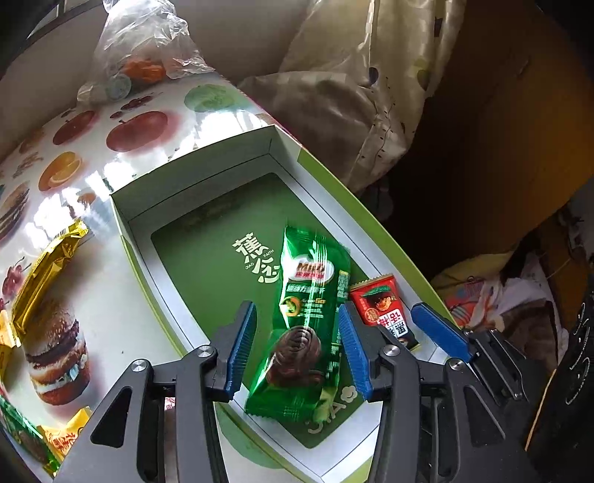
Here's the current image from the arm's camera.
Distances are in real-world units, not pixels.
The segment joining the spot at [165, 391] and the spot at [442, 138] has a length of 0.75 m.
In camera coordinates, the spot at [334, 408] has a depth of 0.12 m.
Of the spot at [442, 138] and the spot at [137, 317], the one nearer the lens is the spot at [137, 317].
The camera is separated from the spot at [230, 247] by 0.16 m.
The depth at the spot at [156, 269] is 0.14 m.
The spot at [389, 235] lies at roughly 0.15 m from the camera.
